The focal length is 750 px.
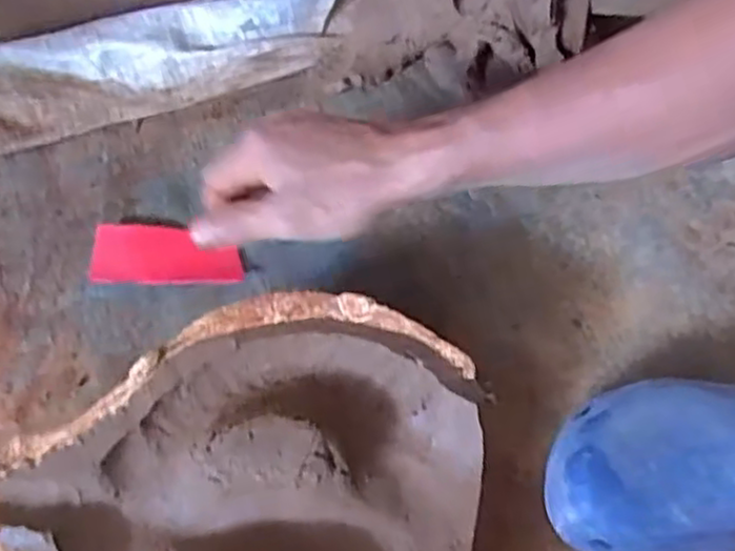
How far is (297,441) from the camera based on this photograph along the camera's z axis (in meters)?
0.412

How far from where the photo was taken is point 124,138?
59.7 centimetres

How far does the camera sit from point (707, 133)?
392mm

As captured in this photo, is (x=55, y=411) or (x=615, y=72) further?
(x=55, y=411)

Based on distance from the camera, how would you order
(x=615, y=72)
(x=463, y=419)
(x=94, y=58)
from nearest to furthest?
(x=615, y=72)
(x=463, y=419)
(x=94, y=58)

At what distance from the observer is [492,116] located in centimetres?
40.7

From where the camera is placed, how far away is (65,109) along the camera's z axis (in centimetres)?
60.2

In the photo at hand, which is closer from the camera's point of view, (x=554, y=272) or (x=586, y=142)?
(x=586, y=142)

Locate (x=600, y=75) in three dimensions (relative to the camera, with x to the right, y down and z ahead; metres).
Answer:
(0.120, -0.103, 0.391)

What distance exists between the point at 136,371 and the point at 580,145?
0.285 m

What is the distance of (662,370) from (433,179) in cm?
23.7

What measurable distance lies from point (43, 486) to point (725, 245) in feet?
1.659

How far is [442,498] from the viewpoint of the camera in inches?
16.93

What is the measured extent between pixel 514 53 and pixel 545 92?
17.2 centimetres

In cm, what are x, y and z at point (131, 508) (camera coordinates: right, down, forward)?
(-13.7, 13.5, 42.5)

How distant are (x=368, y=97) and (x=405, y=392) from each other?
290mm

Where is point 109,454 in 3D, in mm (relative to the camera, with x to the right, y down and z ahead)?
(-148, 103, 423)

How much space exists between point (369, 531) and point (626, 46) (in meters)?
0.297

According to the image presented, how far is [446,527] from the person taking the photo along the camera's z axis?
1.390 ft

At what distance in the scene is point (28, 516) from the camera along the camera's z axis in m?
0.406

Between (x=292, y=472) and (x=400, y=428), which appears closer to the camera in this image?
(x=292, y=472)

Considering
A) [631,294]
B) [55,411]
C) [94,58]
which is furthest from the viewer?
[94,58]

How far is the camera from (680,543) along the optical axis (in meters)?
0.429
